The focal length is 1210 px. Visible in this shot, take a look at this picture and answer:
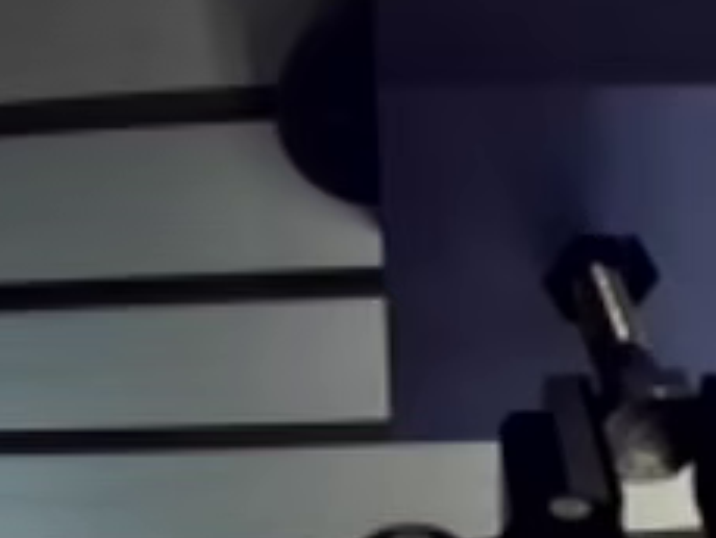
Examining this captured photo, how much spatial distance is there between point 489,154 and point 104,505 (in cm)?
19.6

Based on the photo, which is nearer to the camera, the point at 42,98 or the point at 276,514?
the point at 42,98

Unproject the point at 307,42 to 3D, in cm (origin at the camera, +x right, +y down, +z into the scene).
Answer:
(-1.1, -4.8, 25.0)

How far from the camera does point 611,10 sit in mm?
206

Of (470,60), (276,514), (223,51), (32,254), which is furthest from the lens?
(276,514)

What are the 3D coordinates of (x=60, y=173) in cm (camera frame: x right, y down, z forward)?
(-6.9, -2.2, 27.5)

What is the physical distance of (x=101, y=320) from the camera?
299mm

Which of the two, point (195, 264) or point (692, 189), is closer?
point (692, 189)

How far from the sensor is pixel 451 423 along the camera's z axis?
22.3cm

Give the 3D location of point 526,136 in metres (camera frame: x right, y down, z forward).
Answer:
(0.027, -0.021, 0.188)

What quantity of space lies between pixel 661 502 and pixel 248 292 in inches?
5.39

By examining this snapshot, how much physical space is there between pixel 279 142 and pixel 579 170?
0.10 meters

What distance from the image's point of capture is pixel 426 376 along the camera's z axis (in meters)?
0.22

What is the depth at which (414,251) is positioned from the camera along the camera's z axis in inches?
7.90

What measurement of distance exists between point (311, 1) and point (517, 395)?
0.306 feet

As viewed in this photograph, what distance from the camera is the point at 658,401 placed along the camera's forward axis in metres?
0.17

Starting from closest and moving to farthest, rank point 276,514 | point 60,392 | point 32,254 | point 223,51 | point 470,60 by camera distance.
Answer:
point 470,60 < point 223,51 < point 32,254 < point 60,392 < point 276,514

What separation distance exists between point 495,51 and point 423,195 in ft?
0.09

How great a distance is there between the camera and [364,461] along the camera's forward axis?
32.7cm

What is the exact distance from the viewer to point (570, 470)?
14.6 centimetres

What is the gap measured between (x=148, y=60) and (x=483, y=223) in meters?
0.10

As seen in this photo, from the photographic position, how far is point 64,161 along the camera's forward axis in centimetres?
27.2
